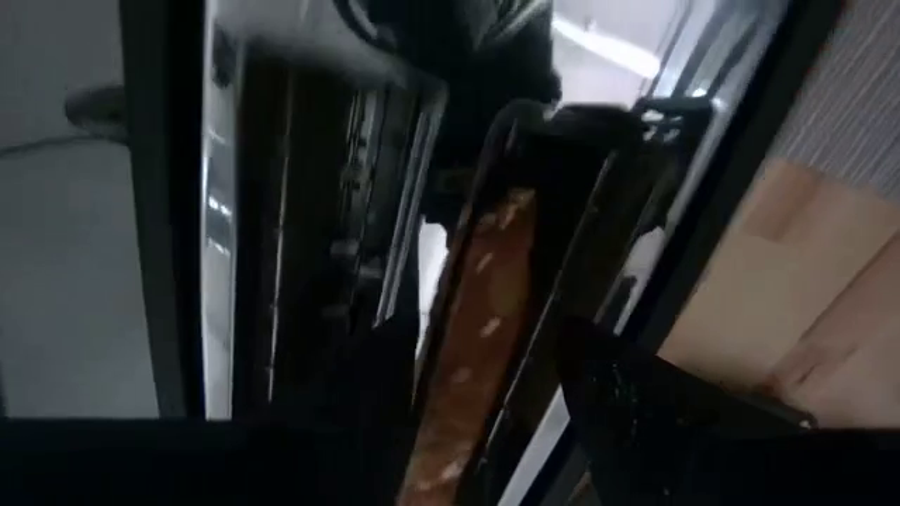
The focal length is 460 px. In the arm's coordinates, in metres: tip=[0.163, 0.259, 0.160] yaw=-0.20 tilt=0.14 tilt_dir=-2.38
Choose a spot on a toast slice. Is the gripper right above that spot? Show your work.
Toast slice: at (471, 338)
Where the gripper would land: (495, 336)
Offset right in the picture ≈ -0.005 m
Offset up in the picture ≈ 0.003 m
Picture right, in the arm's axes = (cos(yaw), sin(yaw)) = (cos(-0.20), sin(-0.20)) = (0.980, -0.199)
Picture up, in the arm's axes = (-sin(yaw), cos(yaw)) = (0.199, 0.980)
Move = offset right × picture right + offset up × picture up = -0.005 × (0.980, -0.199) + 0.003 × (0.199, 0.980) = (-0.004, 0.004) m
New position = tip + move = (0.163, 0.259) + (-0.004, 0.004) = (0.159, 0.263) m
Distance to move = √((-0.004)² + 0.004²) = 0.006 m
Lined up (within 0.02 m)? 0.006 < 0.02, so yes
